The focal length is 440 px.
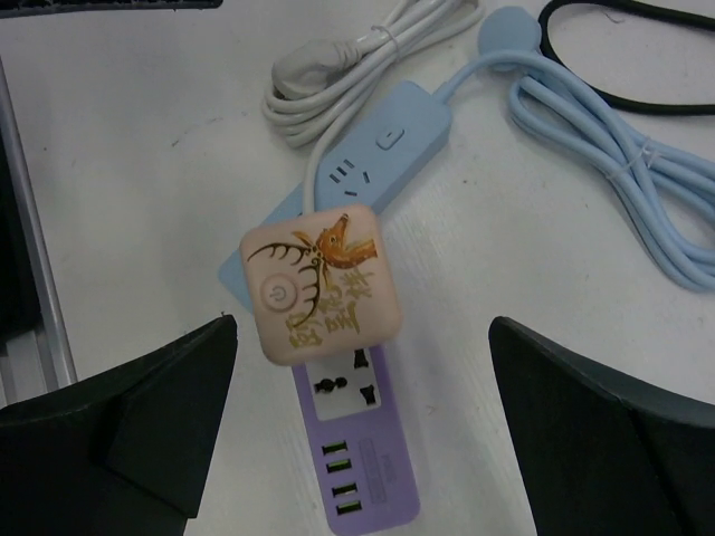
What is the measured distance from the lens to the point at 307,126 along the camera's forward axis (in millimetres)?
297

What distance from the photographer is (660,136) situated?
274 mm

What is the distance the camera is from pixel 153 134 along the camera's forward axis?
0.320 m

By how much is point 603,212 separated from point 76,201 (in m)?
0.361

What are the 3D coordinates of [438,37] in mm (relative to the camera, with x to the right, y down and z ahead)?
(50, -165, 303)

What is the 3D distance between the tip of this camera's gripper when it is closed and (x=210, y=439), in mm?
58

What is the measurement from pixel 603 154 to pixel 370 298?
0.181 m

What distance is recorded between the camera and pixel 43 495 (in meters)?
0.064

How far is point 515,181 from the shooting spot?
280 mm

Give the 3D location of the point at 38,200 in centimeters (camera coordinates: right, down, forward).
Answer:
(-24.3, -5.5, 32.1)

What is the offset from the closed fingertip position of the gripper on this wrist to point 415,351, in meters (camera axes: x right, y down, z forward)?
(0.031, 0.028, 0.117)

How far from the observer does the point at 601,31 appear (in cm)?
29.3

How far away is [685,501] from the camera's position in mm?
61

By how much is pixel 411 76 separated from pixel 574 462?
27.8 centimetres

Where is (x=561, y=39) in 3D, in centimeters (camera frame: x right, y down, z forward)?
(13.2, -16.0, 29.5)

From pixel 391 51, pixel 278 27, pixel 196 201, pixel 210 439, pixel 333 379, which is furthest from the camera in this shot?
pixel 278 27

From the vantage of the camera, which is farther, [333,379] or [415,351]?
[415,351]

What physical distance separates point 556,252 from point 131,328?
27.9 centimetres

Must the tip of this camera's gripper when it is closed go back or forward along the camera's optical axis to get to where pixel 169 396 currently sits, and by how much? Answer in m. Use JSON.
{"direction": "back", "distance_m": 0.048}

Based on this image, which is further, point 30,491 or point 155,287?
point 155,287

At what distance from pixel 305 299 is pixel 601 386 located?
0.107m

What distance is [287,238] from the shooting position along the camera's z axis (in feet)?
0.553

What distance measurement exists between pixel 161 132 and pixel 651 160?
1.061 feet

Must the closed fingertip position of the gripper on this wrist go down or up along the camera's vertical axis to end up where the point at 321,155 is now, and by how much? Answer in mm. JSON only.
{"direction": "up", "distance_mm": 91}

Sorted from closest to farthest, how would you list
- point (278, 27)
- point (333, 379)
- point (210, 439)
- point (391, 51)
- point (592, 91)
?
point (210, 439) → point (333, 379) → point (592, 91) → point (391, 51) → point (278, 27)

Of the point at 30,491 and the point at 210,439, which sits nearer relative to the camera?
the point at 30,491

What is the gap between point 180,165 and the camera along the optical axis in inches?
12.28
